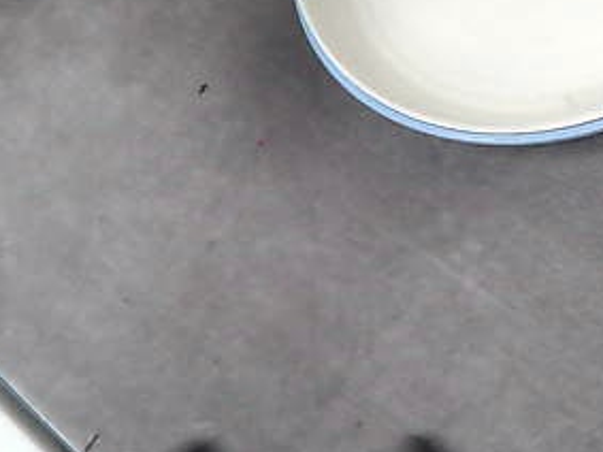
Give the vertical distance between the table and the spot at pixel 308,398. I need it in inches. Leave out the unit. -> 0.0
